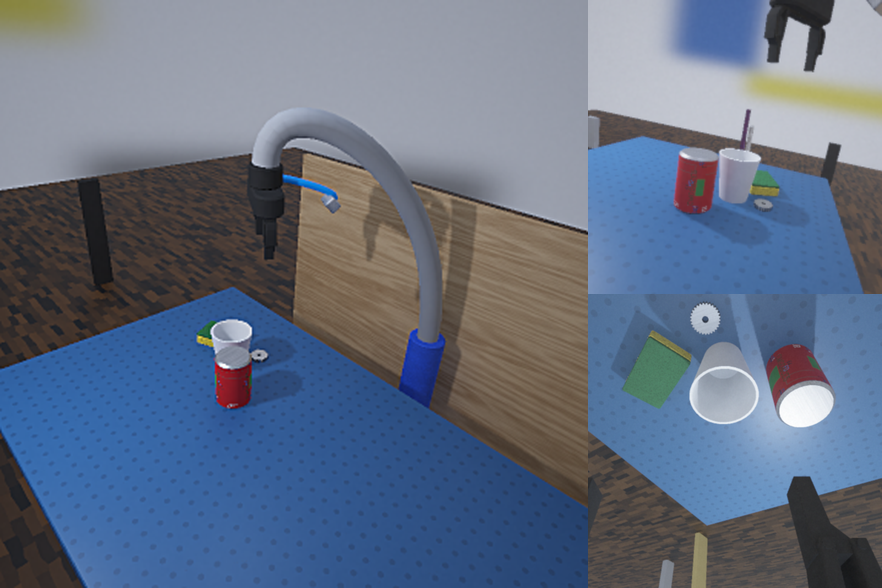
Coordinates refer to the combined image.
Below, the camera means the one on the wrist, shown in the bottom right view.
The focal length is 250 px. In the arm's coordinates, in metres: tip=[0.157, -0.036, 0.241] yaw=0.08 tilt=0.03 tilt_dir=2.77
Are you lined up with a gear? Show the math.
Gear: at (708, 312)
Spot straight below the gripper: (709, 315)
Error right in the picture ≈ -0.002 m
Error up in the picture ≈ 0.004 m
Picture right, in the arm's axes = (cos(yaw), sin(yaw)) = (cos(0.08), sin(0.08)) = (0.997, 0.080)
Picture up, in the arm's axes = (-sin(yaw), cos(yaw)) = (-0.080, 0.997)
Move = error right · picture right + error up · picture up = -0.002 · (0.997, 0.080) + 0.004 · (-0.080, 0.997) = (-0.002, 0.004) m
Target = tip + move = (0.157, -0.036) + (-0.002, 0.004) = (0.155, -0.032) m
Distance to move = √((-0.002)² + 0.004²) = 0.004 m
Lined up (within 0.02 m)? 0.004 < 0.02, so yes
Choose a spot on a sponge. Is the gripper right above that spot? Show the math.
Sponge: at (656, 370)
Spot straight below the gripper: (709, 315)
Error right in the picture ≈ -0.080 m
Error up in the picture ≈ -0.074 m
Picture right, in the arm's axes = (cos(yaw), sin(yaw)) = (cos(0.08), sin(0.08)) = (0.997, 0.080)
Picture up, in the arm's axes = (-sin(yaw), cos(yaw)) = (-0.080, 0.997)
Move = error right · picture right + error up · picture up = -0.080 · (0.997, 0.080) + (-0.074) · (-0.080, 0.997) = (-0.074, -0.080) m
Target = tip + move = (0.157, -0.036) + (-0.074, -0.080) = (0.083, -0.116) m
Distance to move = √((-0.074)² + (-0.080)²) = 0.109 m
Lined up (within 0.02 m)? 0.109 ≥ 0.02, so no
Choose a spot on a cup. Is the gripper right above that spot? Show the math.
Cup: at (723, 386)
Spot straight below the gripper: (709, 315)
Error right in the picture ≈ 0.023 m
Error up in the picture ≈ -0.102 m
Picture right, in the arm's axes = (cos(yaw), sin(yaw)) = (cos(0.08), sin(0.08)) = (0.997, 0.080)
Picture up, in the arm's axes = (-sin(yaw), cos(yaw)) = (-0.080, 0.997)
Move = error right · picture right + error up · picture up = 0.023 · (0.997, 0.080) + (-0.102) · (-0.080, 0.997) = (0.031, -0.100) m
Target = tip + move = (0.157, -0.036) + (0.031, -0.100) = (0.188, -0.136) m
Distance to move = √(0.031² + (-0.100)²) = 0.105 m
Lined up (within 0.02 m)? 0.105 ≥ 0.02, so no
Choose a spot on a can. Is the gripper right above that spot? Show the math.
Can: at (799, 386)
Spot straight below the gripper: (709, 315)
Error right in the picture ≈ 0.111 m
Error up in the picture ≈ -0.048 m
Picture right, in the arm's axes = (cos(yaw), sin(yaw)) = (cos(0.08), sin(0.08)) = (0.997, 0.080)
Picture up, in the arm's axes = (-sin(yaw), cos(yaw)) = (-0.080, 0.997)
Move = error right · picture right + error up · picture up = 0.111 · (0.997, 0.080) + (-0.048) · (-0.080, 0.997) = (0.115, -0.039) m
Target = tip + move = (0.157, -0.036) + (0.115, -0.039) = (0.272, -0.075) m
Distance to move = √(0.115² + (-0.039)²) = 0.121 m
Lined up (within 0.02 m)? 0.121 ≥ 0.02, so no
